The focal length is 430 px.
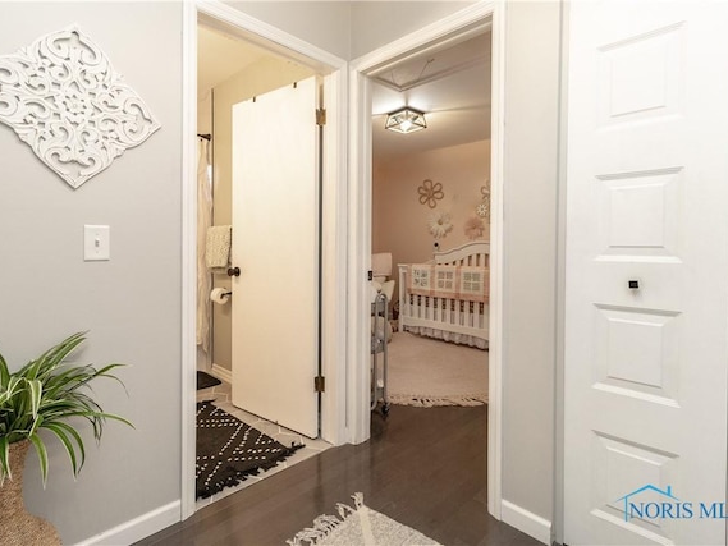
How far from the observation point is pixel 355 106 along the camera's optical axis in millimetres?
2314

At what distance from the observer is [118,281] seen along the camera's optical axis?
152cm

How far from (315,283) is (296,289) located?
5.8 inches

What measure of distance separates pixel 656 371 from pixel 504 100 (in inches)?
43.8

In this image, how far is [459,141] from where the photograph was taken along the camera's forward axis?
238 inches

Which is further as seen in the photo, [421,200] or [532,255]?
[421,200]

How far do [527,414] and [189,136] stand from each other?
1.71 m

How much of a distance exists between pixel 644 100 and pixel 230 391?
3012 millimetres

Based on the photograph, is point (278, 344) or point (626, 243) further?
point (278, 344)

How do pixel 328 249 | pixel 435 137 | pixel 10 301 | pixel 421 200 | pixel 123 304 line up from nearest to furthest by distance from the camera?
pixel 10 301 → pixel 123 304 → pixel 328 249 → pixel 435 137 → pixel 421 200

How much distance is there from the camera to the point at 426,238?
6812mm

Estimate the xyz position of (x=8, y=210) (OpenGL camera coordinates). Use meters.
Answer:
(-1.09, 0.19, -1.28)

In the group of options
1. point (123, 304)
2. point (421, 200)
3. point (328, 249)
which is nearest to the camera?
point (123, 304)

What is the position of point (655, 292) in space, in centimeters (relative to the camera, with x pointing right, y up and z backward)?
(92, -6, -139)

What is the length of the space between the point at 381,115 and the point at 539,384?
12.5 feet

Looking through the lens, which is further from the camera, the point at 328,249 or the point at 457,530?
the point at 328,249

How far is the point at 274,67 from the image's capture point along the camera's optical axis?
9.72 feet

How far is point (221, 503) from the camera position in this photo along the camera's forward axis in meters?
1.82

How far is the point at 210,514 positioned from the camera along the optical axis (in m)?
1.74

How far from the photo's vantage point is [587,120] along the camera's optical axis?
1.51 m

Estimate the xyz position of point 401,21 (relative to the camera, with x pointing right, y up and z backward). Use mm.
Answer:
(181, 1237, -2108)

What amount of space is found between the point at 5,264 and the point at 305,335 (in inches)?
57.5

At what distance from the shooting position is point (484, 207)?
6057 millimetres
